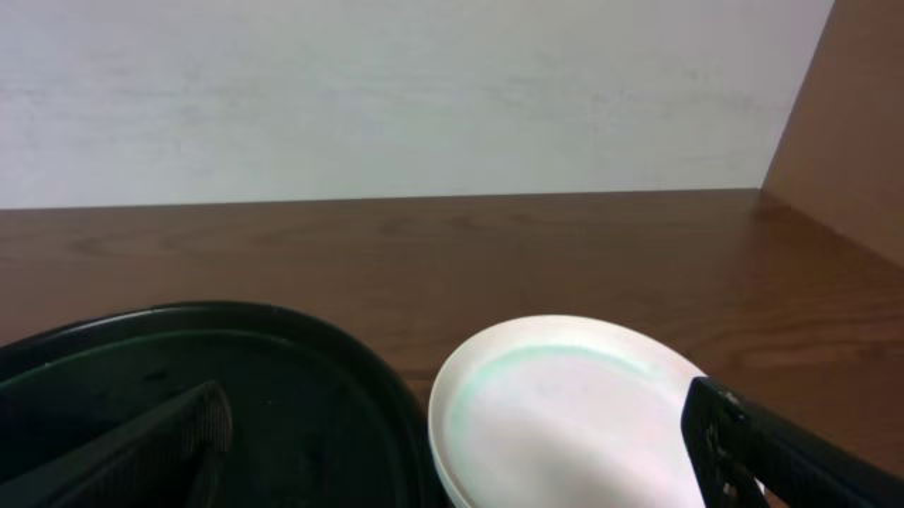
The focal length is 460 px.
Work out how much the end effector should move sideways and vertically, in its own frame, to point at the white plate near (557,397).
right: 7.5 centimeters; down: 15.3 centimeters
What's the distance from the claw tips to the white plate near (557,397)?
24.6 centimeters
